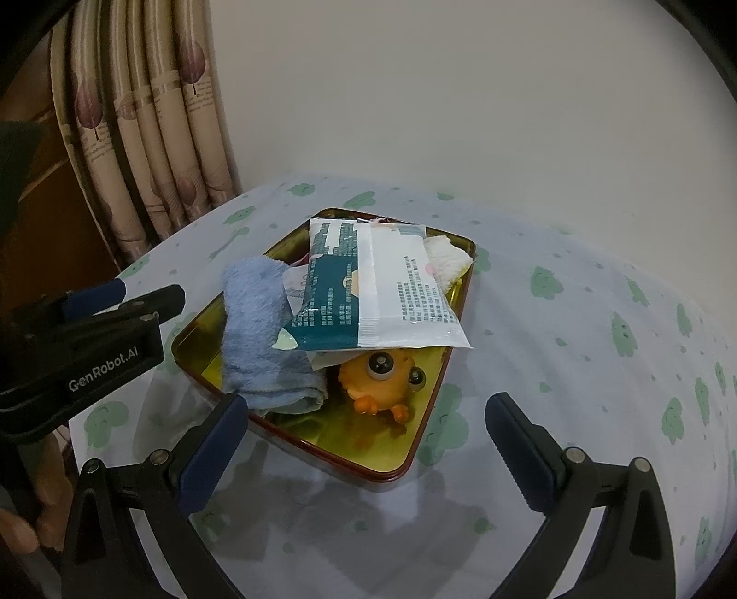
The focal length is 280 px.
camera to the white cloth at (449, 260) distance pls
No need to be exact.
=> 22 cm
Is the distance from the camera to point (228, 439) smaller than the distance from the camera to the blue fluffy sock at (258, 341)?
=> yes
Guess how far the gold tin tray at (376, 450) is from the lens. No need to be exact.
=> 17 cm
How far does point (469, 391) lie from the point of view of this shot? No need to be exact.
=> 20 cm
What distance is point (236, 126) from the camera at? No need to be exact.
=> 57 cm
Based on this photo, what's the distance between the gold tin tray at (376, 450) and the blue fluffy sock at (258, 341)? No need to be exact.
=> 10 cm
